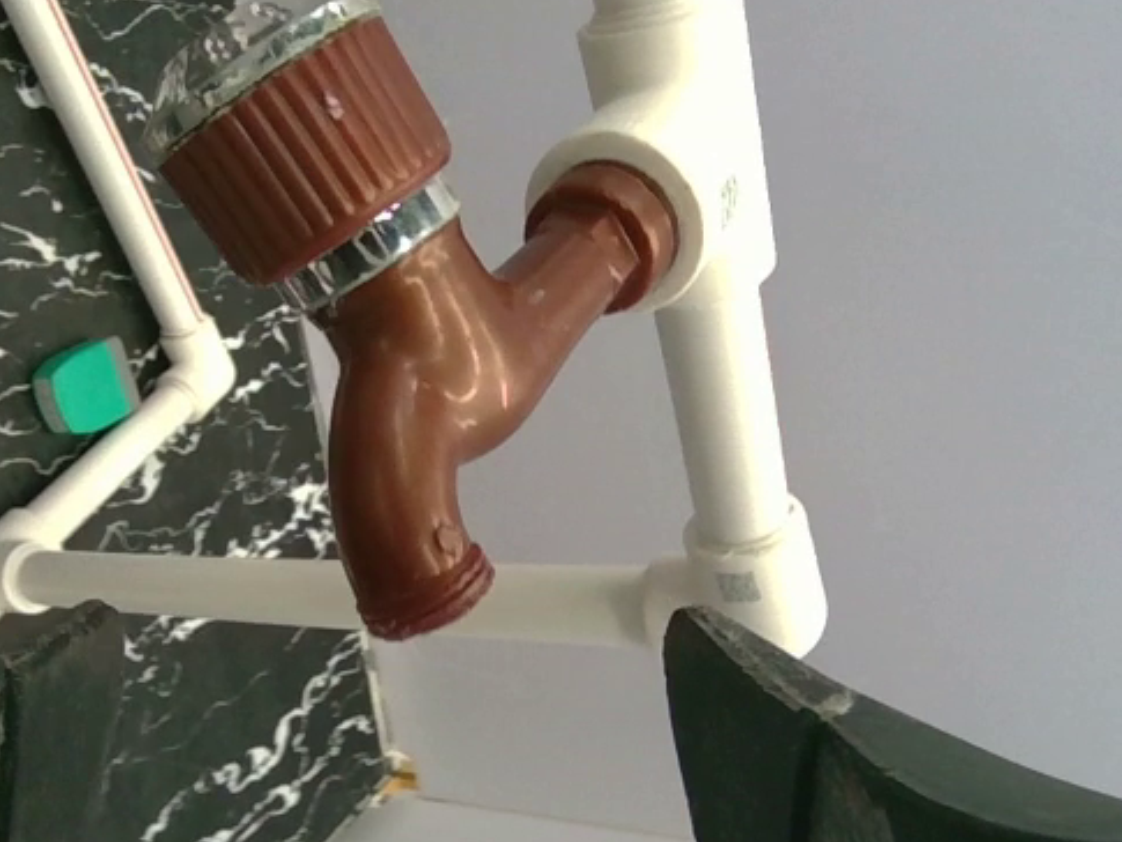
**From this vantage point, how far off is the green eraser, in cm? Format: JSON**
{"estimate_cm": 52}

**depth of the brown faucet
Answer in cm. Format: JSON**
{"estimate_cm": 13}

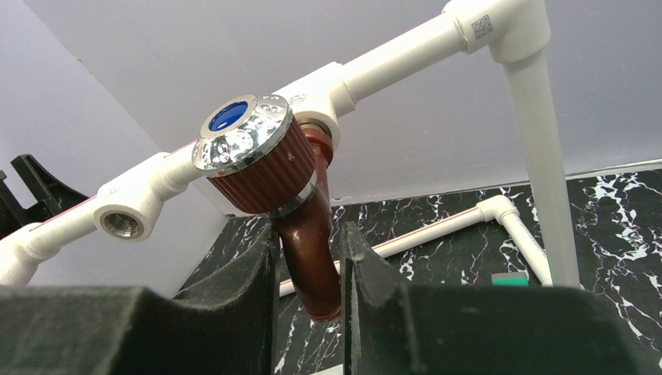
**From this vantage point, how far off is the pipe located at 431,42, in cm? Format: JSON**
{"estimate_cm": 20}

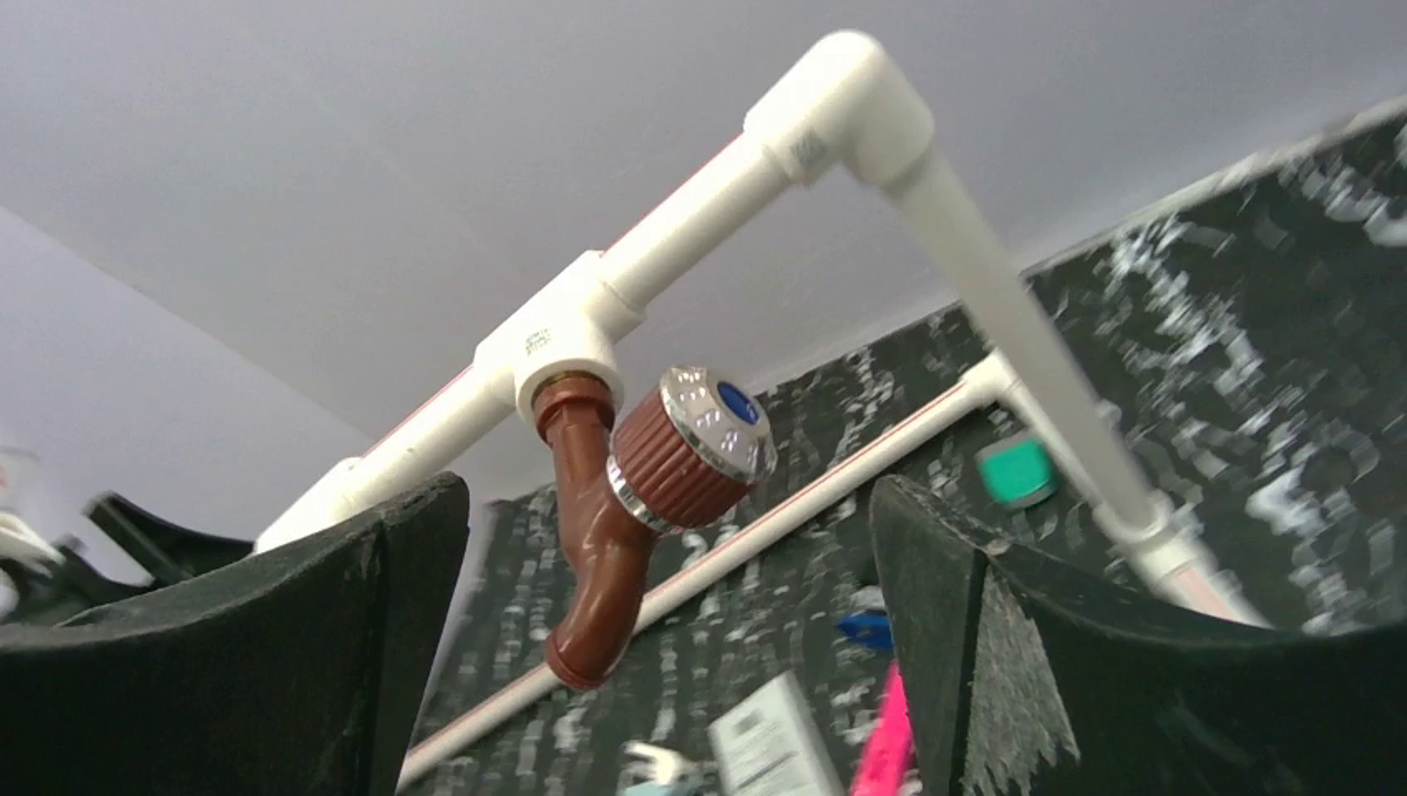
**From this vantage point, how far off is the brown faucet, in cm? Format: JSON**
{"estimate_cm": 18}

